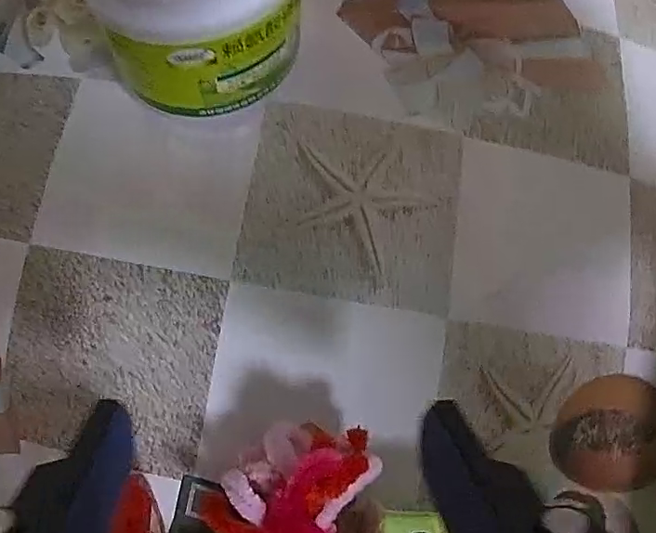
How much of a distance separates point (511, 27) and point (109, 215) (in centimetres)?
16.1

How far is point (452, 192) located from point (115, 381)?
121mm

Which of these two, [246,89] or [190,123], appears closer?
[246,89]

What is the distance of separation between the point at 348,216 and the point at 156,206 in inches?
2.36

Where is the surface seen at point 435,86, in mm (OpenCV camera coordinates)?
(38, -62, 188)

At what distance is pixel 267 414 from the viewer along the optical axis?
162 mm

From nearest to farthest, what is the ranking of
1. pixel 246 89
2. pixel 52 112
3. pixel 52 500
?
pixel 52 500 < pixel 246 89 < pixel 52 112

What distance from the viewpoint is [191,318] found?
0.165 m

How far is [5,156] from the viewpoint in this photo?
0.170 metres

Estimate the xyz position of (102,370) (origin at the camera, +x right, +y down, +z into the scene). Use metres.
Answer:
(-0.067, 0.031, 0.160)

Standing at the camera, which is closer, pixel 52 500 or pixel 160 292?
pixel 52 500

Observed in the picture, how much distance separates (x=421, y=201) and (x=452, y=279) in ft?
0.087

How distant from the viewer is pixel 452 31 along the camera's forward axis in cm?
19.4

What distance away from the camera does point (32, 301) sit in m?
0.161

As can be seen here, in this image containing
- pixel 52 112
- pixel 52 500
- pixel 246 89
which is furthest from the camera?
pixel 52 112

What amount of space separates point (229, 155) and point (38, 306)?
0.255 feet

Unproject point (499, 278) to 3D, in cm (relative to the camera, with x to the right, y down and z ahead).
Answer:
(5.5, 0.4, 17.6)

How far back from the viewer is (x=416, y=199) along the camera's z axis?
179 millimetres

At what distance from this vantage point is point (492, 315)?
6.82 inches

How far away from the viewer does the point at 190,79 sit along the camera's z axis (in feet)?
0.462

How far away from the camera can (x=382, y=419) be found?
164 millimetres

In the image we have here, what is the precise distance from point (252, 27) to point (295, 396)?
102 mm

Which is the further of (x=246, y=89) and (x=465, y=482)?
(x=246, y=89)
